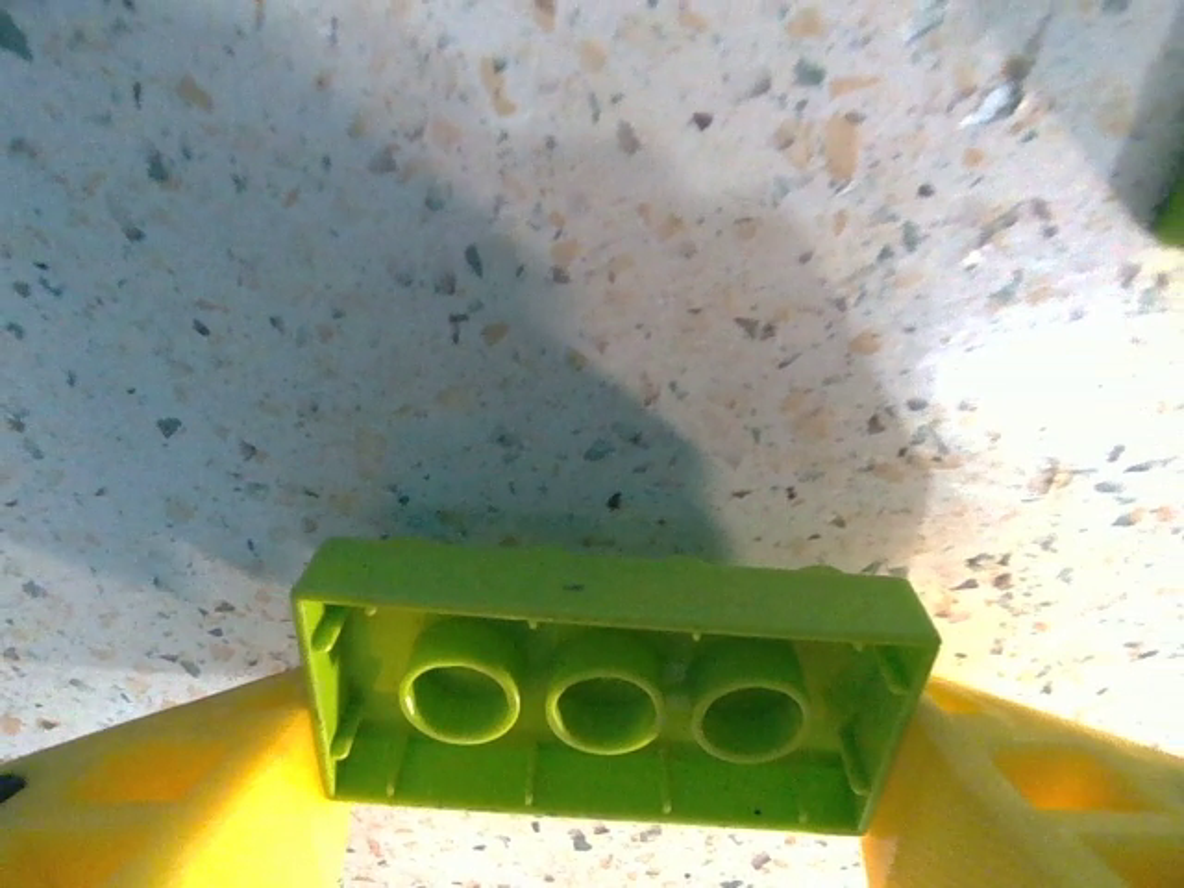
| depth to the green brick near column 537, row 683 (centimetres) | 8.5 |
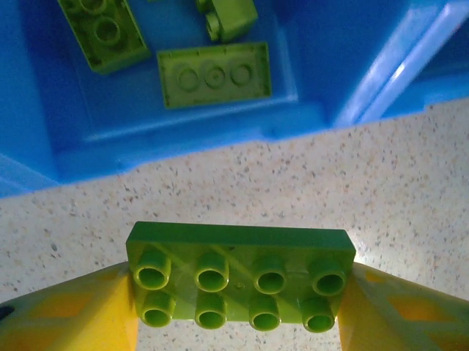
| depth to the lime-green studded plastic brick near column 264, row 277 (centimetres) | 8.1 |
